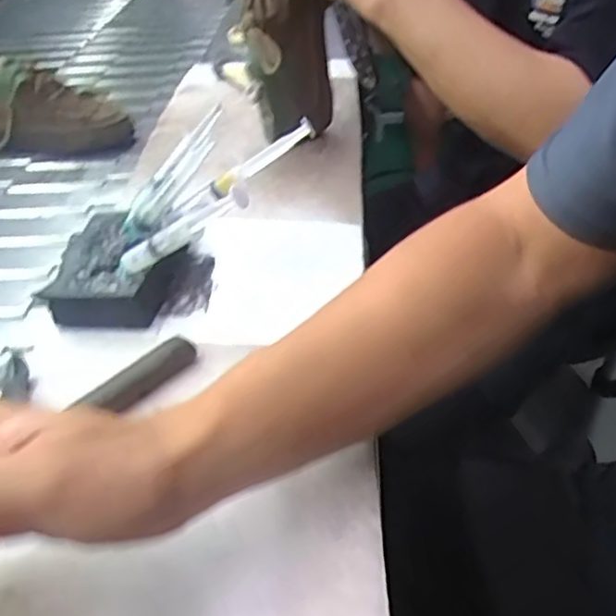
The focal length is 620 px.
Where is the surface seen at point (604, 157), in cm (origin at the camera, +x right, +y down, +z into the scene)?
(14.3, -7.2, 30.2)

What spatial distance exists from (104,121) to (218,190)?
0.458m

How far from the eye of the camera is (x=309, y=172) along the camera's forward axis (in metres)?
0.677

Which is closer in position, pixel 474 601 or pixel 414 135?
pixel 474 601

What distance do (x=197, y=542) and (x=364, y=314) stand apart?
0.501 feet

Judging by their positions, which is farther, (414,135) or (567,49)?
(414,135)

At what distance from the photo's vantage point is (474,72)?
1.867 ft

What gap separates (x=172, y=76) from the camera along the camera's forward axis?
115.3 cm

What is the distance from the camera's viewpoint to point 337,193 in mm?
650

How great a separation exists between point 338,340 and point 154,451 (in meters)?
0.111

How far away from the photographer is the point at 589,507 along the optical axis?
47.7 cm

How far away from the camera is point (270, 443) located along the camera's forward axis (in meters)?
0.295

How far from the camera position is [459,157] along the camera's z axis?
823 mm

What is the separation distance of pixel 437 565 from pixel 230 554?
0.722ft

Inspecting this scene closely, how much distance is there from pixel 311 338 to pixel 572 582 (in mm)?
310

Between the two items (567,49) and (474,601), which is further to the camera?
(567,49)

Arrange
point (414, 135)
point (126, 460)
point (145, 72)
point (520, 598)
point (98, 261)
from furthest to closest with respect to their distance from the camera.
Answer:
point (414, 135) > point (145, 72) > point (98, 261) > point (520, 598) > point (126, 460)

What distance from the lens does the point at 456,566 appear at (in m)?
0.478

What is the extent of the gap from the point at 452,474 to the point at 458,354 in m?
0.206

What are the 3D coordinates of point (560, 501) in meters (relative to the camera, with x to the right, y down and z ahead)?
(0.202, 0.155, 0.487)

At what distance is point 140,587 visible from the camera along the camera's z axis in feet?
1.035

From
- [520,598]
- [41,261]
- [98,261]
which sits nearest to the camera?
[520,598]

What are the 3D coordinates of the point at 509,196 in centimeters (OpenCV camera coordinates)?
(11.9, -6.6, 37.0)
